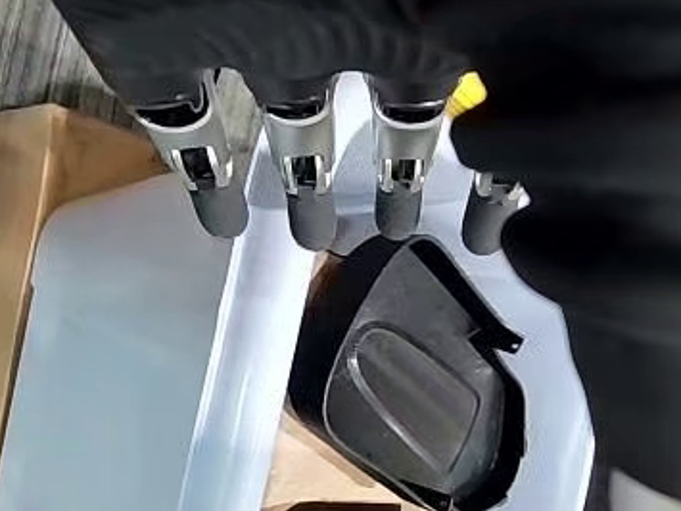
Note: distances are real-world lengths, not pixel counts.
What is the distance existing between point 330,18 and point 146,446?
208 millimetres

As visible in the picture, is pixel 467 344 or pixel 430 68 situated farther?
pixel 467 344

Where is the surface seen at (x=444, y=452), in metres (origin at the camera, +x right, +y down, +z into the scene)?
(0.072, 0.136, 0.398)

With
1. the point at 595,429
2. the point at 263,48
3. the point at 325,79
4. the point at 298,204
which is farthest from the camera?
the point at 298,204

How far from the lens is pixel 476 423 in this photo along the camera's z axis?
427 mm

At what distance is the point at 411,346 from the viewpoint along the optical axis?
0.368m

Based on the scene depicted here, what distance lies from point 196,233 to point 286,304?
0.217ft

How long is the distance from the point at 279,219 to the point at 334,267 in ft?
0.353

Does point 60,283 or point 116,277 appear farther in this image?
point 60,283

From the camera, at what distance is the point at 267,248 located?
20.2 cm

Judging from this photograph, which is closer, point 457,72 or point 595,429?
point 595,429

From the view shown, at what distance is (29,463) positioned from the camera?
34.2cm

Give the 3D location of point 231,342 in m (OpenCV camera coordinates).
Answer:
(-0.037, 0.029, 0.198)

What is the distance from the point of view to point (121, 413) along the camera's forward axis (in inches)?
10.85

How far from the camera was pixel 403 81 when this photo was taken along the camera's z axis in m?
0.123

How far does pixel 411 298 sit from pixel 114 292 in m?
0.165

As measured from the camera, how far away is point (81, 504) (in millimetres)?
286

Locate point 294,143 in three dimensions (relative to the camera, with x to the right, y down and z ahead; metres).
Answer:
(-0.011, -0.026, 0.150)

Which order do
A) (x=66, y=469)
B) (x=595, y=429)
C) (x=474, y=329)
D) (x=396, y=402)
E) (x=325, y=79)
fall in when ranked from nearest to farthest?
(x=595, y=429) → (x=325, y=79) → (x=66, y=469) → (x=396, y=402) → (x=474, y=329)

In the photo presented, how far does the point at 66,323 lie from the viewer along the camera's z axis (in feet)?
1.131

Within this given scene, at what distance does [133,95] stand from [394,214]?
8.2 centimetres

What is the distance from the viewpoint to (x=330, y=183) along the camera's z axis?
0.169 metres

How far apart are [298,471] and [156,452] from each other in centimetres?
10.4
